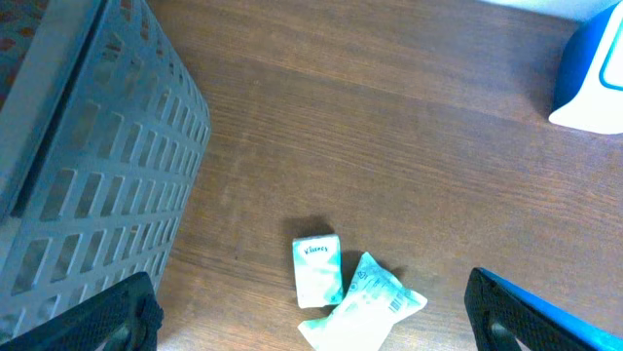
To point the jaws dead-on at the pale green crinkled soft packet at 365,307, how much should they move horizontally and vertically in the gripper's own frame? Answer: Right: 60 mm; down: 213 mm.
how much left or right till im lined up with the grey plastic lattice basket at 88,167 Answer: Left: 127 mm.
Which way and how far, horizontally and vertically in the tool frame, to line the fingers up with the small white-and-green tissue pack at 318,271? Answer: Right: 8 mm; down: 176 mm.
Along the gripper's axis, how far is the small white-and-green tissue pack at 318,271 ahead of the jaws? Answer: 197 mm.
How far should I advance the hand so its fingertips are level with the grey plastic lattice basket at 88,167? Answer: 91 mm.
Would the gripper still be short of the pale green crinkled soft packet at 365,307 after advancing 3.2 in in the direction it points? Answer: Yes.
